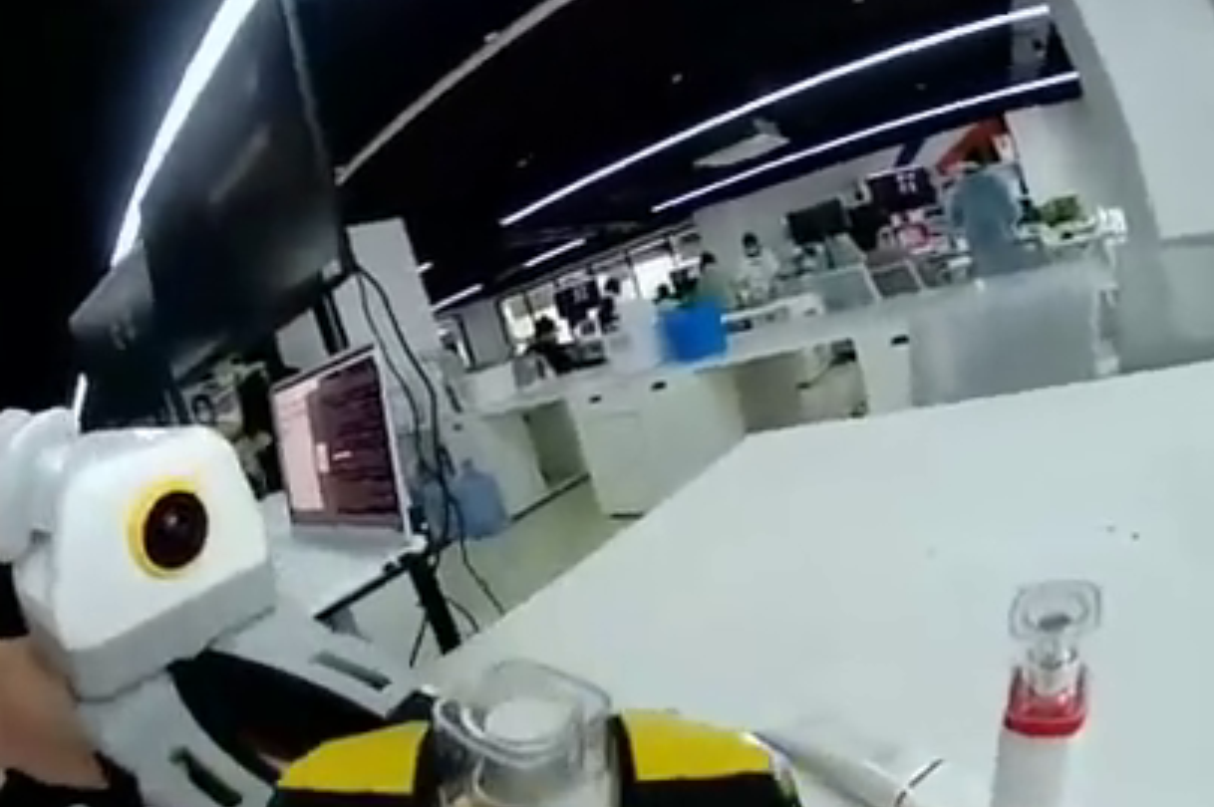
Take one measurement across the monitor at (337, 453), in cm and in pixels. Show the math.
True span ≈ 21.5 cm
Edge pixels: (324, 365), (349, 525)
Span in the image = √((349 - 324)² + (525 - 365)²) = 162 px
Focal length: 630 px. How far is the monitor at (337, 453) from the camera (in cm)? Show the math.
Depth = focal length · true span / span in the image = 630 · 21.5 / 162 = 83.6 cm
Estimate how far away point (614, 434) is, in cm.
320.2
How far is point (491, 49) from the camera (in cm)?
290.4
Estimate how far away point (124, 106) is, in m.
2.21
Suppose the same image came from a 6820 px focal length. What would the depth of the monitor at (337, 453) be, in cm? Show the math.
Depth = focal length · true span / span in the image = 6820 · 21.5 / 162 = 905.1 cm
